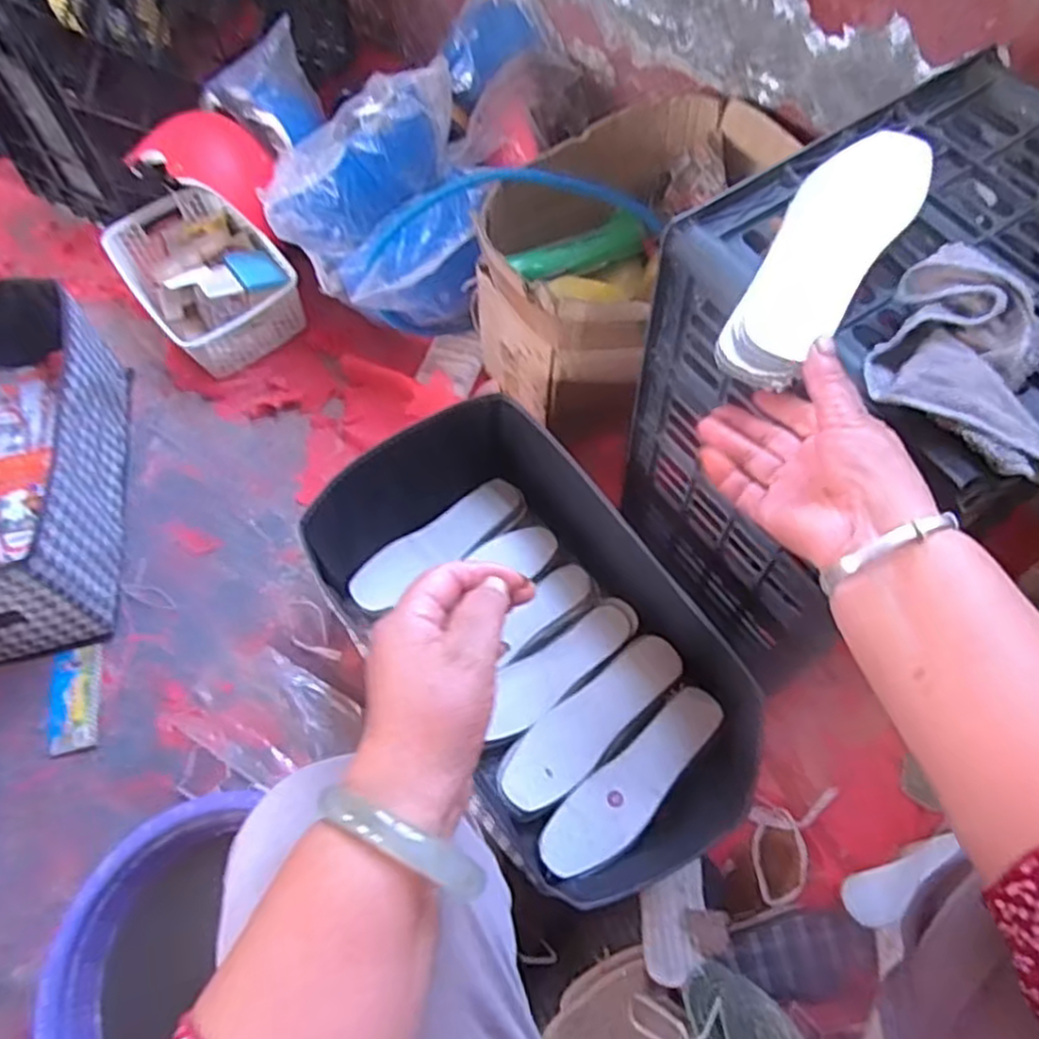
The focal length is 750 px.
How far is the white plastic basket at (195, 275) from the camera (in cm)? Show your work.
Edges: (153, 201), (268, 354)
Physical span ≈ 28.8 cm
Apparent span = √((268 - 153)² + (354 - 201)²) = 191 px
Depth = focal length × physical span / apparent span = 750 × 28.8 / 191 = 113.1 cm
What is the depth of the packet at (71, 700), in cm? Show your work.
Edges: (79, 647), (71, 753)
Physical span ≈ 12.4 cm
Apparent span = √((79 - 71)² + (753 - 647)²) = 106 px
Depth = focal length × physical span / apparent span = 750 × 12.4 / 106 = 87.7 cm
